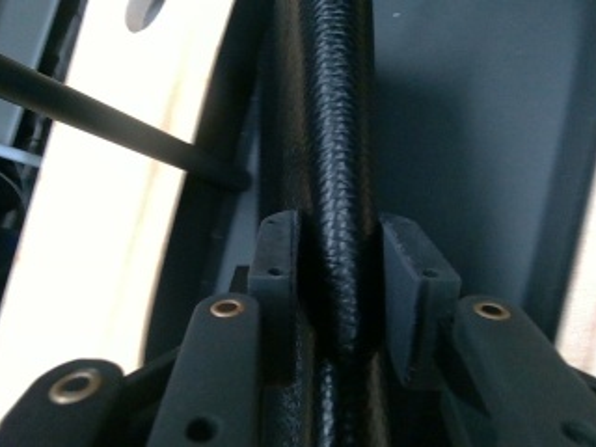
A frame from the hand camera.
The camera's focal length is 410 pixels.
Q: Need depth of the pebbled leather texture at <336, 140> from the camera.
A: approximately 0.101 meters
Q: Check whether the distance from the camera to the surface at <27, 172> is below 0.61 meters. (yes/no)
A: no
